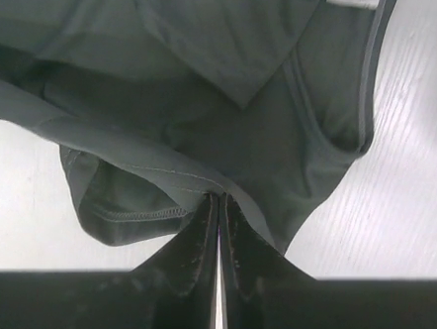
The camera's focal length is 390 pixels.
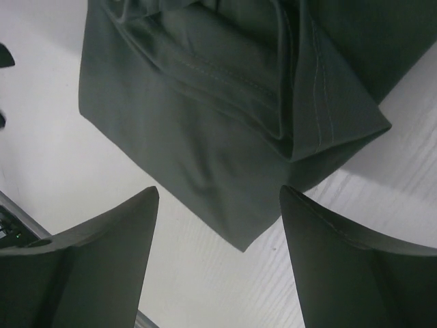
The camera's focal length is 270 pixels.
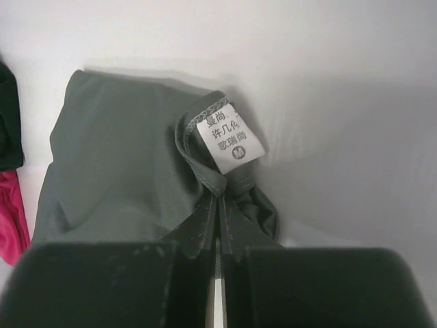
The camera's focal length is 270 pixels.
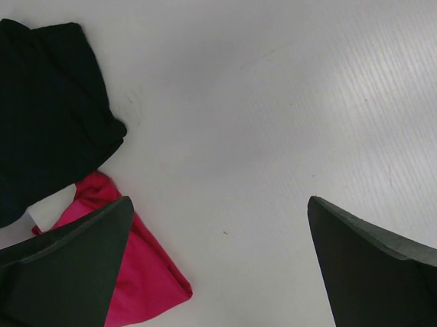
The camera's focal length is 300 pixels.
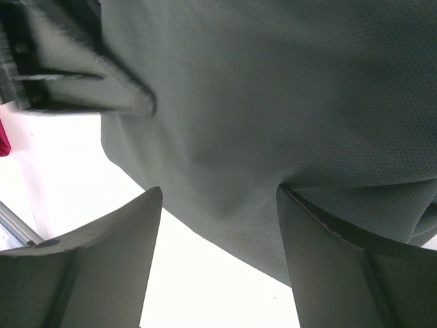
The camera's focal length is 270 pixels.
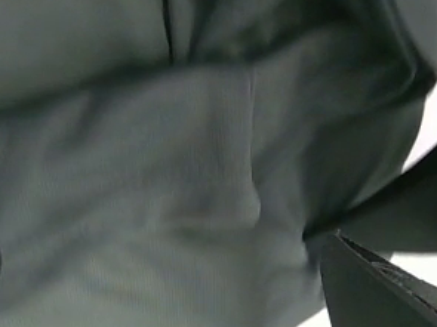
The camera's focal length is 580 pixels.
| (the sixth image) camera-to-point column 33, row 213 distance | 176mm |
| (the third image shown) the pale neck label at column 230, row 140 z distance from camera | 138mm |
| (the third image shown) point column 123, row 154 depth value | 195mm |
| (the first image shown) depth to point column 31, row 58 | 311mm |
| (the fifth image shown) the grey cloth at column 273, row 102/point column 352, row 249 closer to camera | point column 352, row 249 |
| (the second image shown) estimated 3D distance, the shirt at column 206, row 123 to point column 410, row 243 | 150mm |
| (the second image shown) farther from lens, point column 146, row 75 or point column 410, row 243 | point column 146, row 75 |
